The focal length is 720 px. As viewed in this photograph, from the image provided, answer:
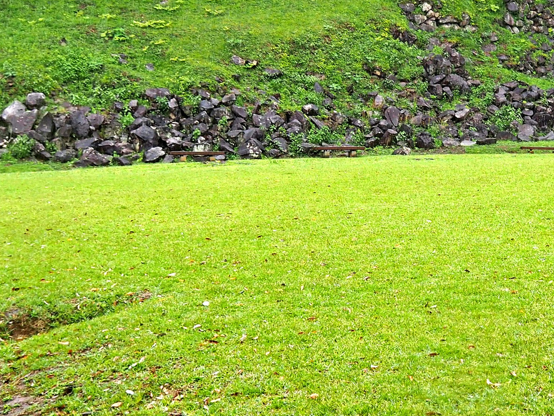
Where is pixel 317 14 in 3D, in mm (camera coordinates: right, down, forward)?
(1857, -8383, 31638)

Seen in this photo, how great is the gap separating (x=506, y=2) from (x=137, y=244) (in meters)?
27.9

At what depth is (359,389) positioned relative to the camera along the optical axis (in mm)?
6230

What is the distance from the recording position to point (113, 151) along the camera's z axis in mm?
24919

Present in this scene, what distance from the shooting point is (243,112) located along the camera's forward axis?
26215mm

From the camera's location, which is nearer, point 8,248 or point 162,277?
point 162,277

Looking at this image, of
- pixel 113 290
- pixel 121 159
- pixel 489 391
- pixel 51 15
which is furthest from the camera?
pixel 51 15

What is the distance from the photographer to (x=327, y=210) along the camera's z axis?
1342 centimetres

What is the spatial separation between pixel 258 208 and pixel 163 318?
226 inches

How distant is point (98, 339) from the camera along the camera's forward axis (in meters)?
8.32

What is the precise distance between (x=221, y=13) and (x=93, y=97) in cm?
743

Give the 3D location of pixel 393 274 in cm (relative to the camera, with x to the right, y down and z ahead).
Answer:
(150, 84, 907)

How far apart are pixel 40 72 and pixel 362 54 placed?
464 inches

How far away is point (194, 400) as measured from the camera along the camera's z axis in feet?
21.8

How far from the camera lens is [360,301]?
27.1 ft

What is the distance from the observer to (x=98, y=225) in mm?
13435

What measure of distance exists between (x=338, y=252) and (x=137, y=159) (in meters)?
15.6

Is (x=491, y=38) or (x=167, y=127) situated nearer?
(x=167, y=127)

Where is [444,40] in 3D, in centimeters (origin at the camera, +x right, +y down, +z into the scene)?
(754, -757, 3158)

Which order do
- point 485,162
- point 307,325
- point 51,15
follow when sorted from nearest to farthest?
point 307,325 → point 485,162 → point 51,15

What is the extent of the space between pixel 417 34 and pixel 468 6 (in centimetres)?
399

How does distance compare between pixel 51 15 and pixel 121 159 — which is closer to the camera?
pixel 121 159

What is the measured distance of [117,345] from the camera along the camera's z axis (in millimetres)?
8078
